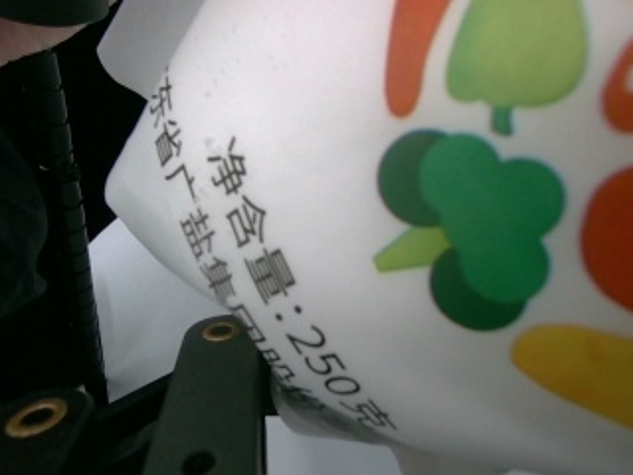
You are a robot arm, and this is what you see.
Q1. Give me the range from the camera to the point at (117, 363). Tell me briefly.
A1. 25.5cm, roughly.

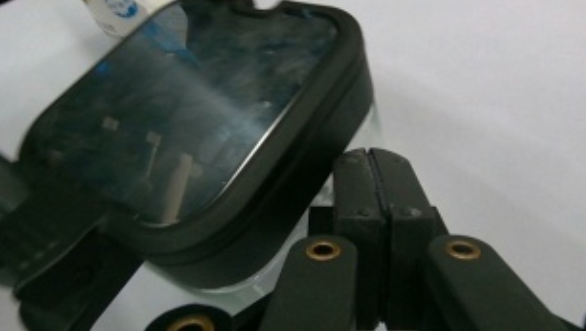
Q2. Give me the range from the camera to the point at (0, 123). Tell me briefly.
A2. 28.8cm, roughly.

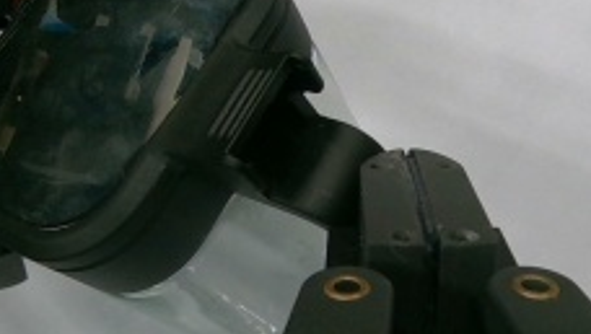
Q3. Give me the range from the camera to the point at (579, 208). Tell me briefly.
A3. 14.9cm, roughly.

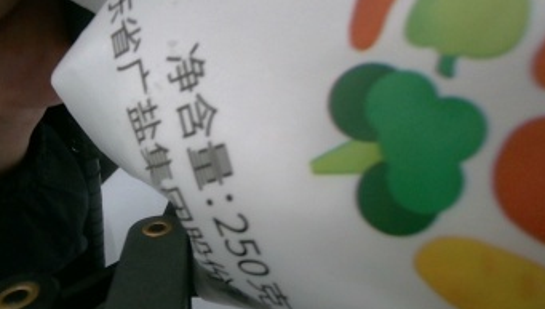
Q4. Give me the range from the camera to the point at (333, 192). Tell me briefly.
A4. 5.9cm, roughly.

